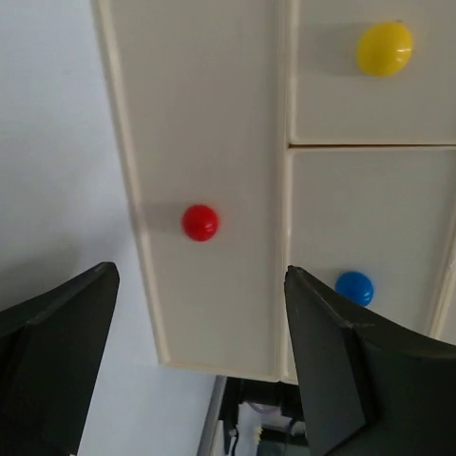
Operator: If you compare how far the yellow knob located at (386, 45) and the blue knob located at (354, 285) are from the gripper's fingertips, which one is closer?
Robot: the blue knob
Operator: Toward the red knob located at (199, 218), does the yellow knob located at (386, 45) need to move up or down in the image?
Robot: down
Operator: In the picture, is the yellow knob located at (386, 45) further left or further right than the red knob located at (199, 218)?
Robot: right
